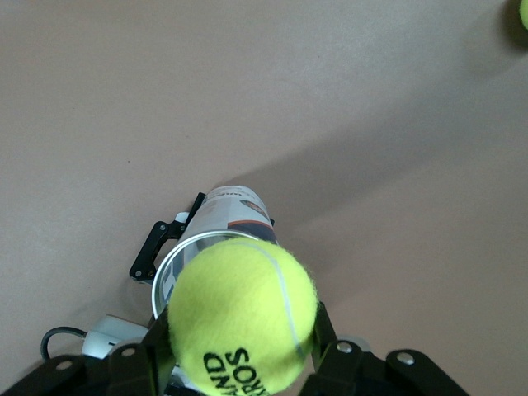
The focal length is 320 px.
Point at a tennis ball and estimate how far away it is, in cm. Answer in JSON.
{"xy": [242, 303], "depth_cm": 11.6}
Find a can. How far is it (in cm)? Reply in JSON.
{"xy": [232, 212], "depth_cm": 21.2}
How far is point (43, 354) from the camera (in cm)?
36.5
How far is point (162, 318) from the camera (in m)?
0.14
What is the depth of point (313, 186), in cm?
36.9
